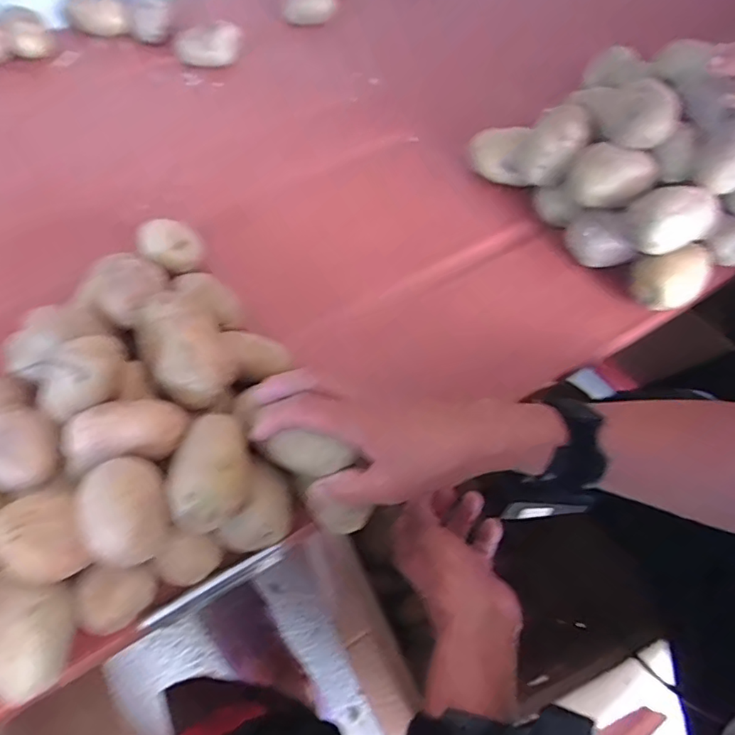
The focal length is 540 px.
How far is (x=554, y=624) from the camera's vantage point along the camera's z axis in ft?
2.381

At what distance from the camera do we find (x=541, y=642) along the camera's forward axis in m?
0.728

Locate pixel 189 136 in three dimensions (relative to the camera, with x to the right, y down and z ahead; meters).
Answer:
(-0.216, -0.281, 0.656)

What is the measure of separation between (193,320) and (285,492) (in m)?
0.145

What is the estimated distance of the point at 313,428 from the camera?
0.354 m

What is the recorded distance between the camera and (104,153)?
654mm

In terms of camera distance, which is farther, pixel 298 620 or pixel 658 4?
pixel 298 620

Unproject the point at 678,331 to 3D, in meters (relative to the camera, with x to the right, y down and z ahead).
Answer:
(0.419, -0.048, 0.729)

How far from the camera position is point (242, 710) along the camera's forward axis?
0.396 m

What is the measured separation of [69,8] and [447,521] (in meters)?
0.820

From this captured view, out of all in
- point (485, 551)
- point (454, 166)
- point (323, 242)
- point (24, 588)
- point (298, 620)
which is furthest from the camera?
point (298, 620)

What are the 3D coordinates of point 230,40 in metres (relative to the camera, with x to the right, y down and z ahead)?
(-0.173, -0.413, 0.683)

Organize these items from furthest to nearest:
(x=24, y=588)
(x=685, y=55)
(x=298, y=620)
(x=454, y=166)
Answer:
(x=298, y=620) > (x=454, y=166) > (x=685, y=55) > (x=24, y=588)

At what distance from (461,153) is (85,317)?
43.3 cm

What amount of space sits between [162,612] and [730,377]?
2.610 feet

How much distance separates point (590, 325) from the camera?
0.496 metres

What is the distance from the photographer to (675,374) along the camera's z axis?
0.784 m

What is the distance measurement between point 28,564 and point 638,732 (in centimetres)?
73.7

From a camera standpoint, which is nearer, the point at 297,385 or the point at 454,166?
the point at 297,385

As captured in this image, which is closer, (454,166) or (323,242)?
(454,166)

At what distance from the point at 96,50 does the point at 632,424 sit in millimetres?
774

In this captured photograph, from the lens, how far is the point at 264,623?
27.72 inches

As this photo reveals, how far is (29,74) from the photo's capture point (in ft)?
2.254
